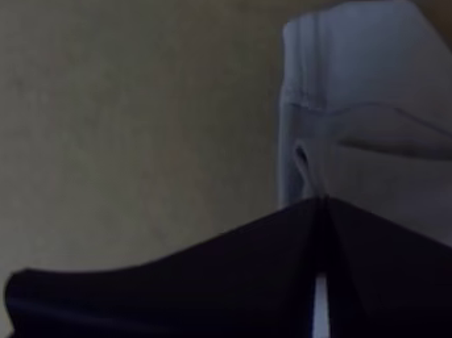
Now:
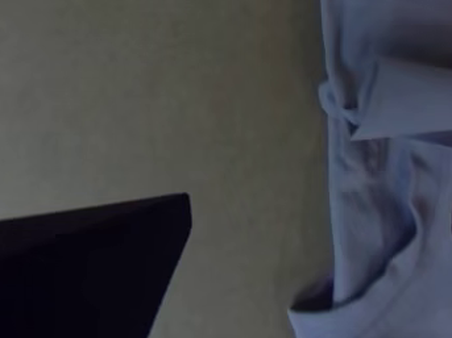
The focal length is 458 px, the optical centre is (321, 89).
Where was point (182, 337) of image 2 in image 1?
out of view
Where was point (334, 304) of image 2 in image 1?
out of view
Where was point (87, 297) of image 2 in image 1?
on the gripper
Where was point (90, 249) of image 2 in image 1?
on the gripper
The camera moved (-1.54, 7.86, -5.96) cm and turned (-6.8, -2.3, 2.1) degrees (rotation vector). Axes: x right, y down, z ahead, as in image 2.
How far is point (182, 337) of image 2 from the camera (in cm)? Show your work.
Match in image 1: out of view, so can't triangulate
Depth: about 18.7 cm
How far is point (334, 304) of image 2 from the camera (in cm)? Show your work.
Match in image 1: out of view, so can't triangulate
Depth: about 20.3 cm
